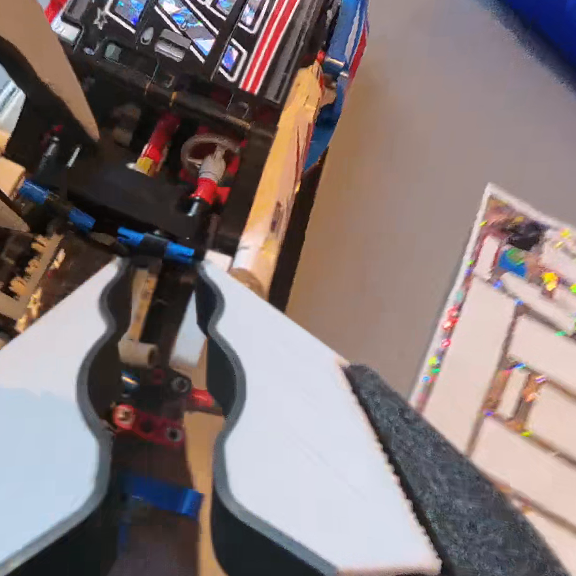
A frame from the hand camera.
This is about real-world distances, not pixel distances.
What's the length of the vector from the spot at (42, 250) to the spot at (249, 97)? 8.0 cm
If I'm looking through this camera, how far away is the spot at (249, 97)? 16.5 cm
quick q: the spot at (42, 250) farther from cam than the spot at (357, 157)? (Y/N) N
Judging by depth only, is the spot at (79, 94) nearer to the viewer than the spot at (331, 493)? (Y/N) N
